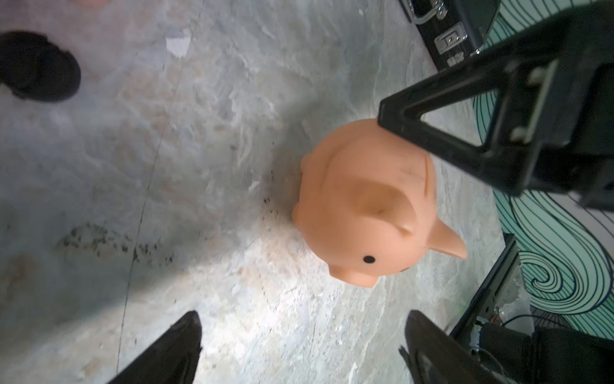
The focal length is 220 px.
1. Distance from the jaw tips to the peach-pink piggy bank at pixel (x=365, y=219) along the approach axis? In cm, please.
4.6 centimetres
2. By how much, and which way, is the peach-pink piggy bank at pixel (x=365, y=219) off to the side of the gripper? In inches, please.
1.5 inches to the right
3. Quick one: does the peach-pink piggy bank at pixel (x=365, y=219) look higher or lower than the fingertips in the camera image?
higher
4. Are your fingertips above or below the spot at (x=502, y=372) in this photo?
above
